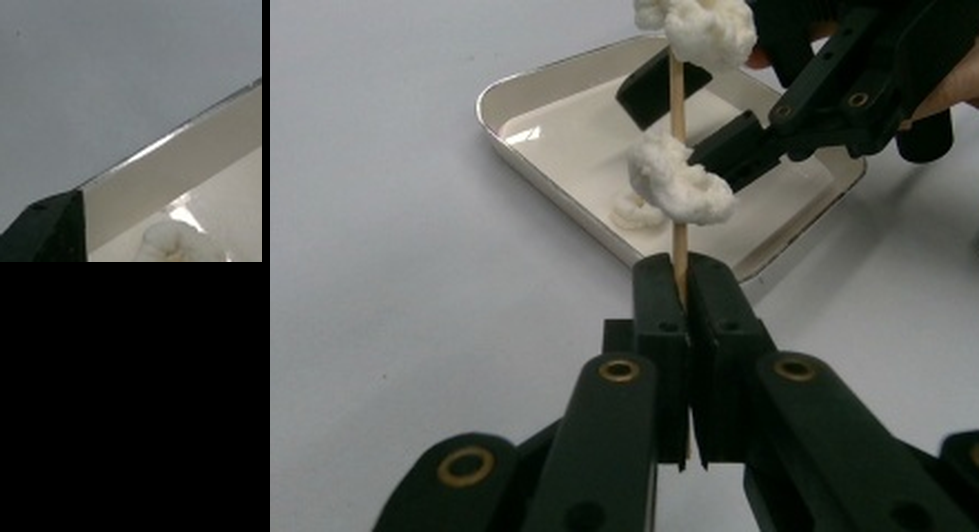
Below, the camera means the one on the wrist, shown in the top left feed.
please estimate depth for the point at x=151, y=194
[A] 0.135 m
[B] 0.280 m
A

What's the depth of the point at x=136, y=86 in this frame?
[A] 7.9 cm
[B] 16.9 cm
B

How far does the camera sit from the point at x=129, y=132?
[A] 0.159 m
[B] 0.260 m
A

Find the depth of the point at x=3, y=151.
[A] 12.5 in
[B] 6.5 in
B

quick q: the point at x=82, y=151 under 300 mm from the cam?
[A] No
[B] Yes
B

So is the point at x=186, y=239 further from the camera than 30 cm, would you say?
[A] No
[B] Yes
A

